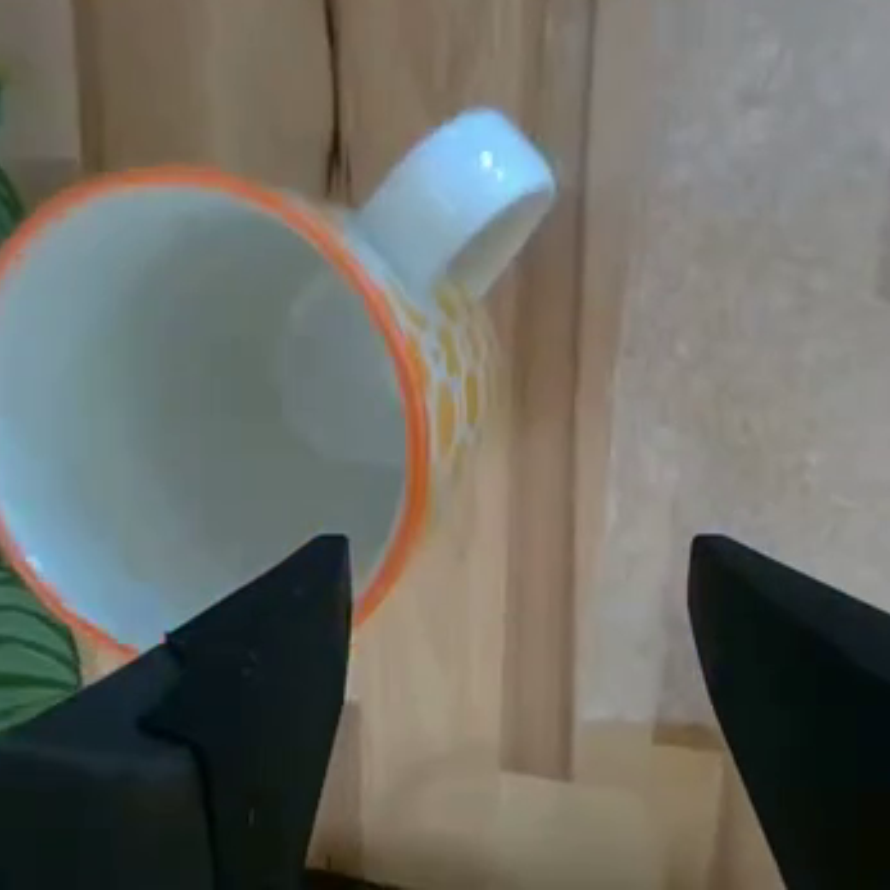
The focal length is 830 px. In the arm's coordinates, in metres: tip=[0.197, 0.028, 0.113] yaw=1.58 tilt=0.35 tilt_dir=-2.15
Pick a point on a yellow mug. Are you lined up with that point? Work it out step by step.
Yellow mug: pixel (191, 403)
Spot straight below the gripper: (622, 439)
Error right in the image ≈ -0.097 m
Error up in the image ≈ 0.013 m
Image right, in the arm's axes = (cos(yaw), sin(yaw)) = (cos(1.58), sin(1.58)) = (-0.009, 1.000)
Image up, in the arm's axes = (-sin(yaw), cos(yaw)) = (-1.000, -0.009)
Move = error right × image right + error up × image up = -0.097 × (-0.009, 1.000) + 0.013 × (-1.000, -0.009) = (-0.012, -0.097) m
Target = tip + move = (0.197, 0.028) + (-0.012, -0.097) = (0.185, -0.069) m
Length of the move = √((-0.012)² + (-0.097)²) = 0.098 m
Lined up (within 0.02 m)? 0.098 ≥ 0.02, so no
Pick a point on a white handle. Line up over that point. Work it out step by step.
White handle: pixel (460, 185)
Spot straight below the gripper: (622, 439)
Error right in the image ≈ -0.018 m
Error up in the image ≈ 0.054 m
Image right, in the arm's axes = (cos(yaw), sin(yaw)) = (cos(1.58), sin(1.58)) = (-0.009, 1.000)
Image up, in the arm's axes = (-sin(yaw), cos(yaw)) = (-1.000, -0.009)
Move = error right × image right + error up × image up = -0.018 × (-0.009, 1.000) + 0.054 × (-1.000, -0.009) = (-0.054, -0.018) m
Target = tip + move = (0.197, 0.028) + (-0.054, -0.018) = (0.143, 0.010) m
Length of the move = √((-0.054)² + (-0.018)²) = 0.057 m
Lined up before moving (within 0.02 m)? 0.057 ≥ 0.02, so no
